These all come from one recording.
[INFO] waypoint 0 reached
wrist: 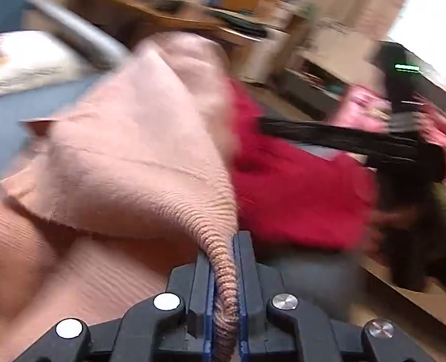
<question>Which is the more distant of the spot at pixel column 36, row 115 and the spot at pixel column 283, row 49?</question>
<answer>spot at pixel column 283, row 49</answer>
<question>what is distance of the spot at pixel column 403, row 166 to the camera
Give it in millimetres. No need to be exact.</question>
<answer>214</answer>
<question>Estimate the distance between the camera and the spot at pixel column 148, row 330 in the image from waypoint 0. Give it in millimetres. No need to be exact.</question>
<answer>74</answer>
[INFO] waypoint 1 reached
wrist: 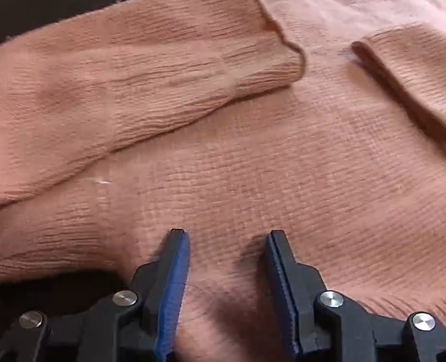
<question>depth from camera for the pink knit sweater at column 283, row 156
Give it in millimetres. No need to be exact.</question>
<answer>139</answer>
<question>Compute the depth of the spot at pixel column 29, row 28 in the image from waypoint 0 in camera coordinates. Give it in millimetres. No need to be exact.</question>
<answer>758</answer>
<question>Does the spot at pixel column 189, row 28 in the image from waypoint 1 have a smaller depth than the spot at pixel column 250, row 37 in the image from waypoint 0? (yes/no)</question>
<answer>Yes</answer>
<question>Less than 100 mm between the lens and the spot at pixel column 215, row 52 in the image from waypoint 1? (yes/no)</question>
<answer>No</answer>
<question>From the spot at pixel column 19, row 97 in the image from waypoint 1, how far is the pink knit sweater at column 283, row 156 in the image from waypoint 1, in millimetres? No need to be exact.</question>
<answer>142</answer>
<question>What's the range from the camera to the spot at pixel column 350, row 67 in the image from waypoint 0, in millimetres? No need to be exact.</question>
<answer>2455</answer>
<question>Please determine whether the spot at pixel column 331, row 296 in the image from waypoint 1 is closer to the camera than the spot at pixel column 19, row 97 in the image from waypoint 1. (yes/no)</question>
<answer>Yes</answer>
